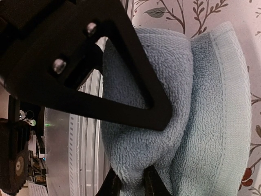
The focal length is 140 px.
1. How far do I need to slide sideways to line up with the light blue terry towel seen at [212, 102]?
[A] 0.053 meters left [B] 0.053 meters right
[B] 0.053 meters right
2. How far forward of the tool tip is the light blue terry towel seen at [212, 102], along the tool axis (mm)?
11 millimeters.
